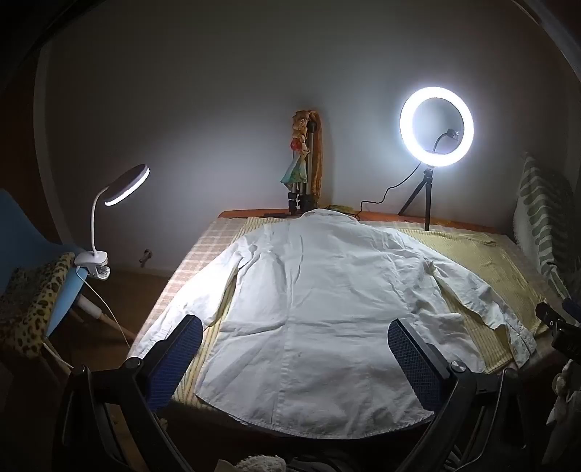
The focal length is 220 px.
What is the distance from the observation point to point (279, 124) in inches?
23.85

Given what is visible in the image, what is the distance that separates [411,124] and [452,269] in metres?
0.42

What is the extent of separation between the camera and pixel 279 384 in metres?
0.27

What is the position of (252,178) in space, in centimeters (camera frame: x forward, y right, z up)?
(71.2, -13.5, 24.0)

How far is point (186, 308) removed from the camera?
380 millimetres

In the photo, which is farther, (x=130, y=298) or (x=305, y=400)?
(x=130, y=298)

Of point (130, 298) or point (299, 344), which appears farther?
point (130, 298)

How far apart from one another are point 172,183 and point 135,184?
52.3cm

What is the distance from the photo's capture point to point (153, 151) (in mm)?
662

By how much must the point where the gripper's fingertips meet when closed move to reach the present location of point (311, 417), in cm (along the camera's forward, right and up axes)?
(10.1, 2.4, -18.3)

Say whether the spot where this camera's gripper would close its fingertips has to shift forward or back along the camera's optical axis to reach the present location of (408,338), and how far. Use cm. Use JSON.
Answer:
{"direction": "back", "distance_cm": 4.6}

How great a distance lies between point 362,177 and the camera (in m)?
0.69

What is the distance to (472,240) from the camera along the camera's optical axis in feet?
1.93

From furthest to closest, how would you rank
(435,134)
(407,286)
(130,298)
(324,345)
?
1. (130,298)
2. (435,134)
3. (407,286)
4. (324,345)

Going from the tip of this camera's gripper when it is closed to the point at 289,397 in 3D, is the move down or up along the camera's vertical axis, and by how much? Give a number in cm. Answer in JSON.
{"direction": "down", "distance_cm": 16.3}

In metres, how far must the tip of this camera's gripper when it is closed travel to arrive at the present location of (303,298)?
0.28

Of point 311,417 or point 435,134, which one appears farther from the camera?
point 435,134

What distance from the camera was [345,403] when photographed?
0.24 m

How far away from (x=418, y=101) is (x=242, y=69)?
1.728 ft

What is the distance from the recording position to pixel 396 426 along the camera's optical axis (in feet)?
0.68

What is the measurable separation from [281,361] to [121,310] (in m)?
0.95

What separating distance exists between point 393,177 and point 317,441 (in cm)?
73.8

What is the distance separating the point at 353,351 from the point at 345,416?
104 mm

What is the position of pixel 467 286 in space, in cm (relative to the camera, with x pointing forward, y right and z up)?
(39.3, 40.0, -8.3)

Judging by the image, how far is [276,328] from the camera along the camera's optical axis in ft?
1.15

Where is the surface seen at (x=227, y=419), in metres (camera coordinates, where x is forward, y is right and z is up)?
(0.237, -0.092, -0.235)

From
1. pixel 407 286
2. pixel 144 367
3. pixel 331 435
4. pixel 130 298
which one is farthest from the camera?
pixel 130 298
